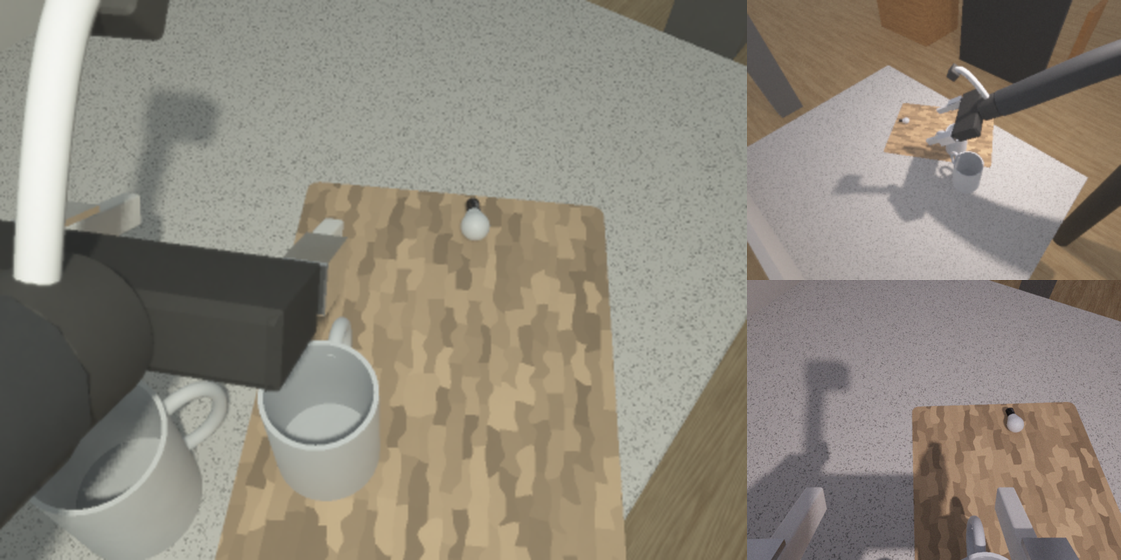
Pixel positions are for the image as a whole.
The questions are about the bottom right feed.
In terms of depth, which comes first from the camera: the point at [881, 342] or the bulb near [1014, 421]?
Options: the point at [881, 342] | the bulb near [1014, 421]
the bulb near [1014, 421]
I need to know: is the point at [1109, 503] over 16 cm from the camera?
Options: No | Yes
Yes
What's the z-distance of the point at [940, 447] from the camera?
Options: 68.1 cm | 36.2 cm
36.2 cm
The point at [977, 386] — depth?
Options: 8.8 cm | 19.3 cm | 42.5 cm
42.5 cm
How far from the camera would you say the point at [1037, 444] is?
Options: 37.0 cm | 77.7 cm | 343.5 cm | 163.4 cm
37.0 cm
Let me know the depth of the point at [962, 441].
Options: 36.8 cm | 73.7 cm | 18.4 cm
36.8 cm
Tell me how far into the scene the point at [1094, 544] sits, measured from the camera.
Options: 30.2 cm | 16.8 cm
30.2 cm
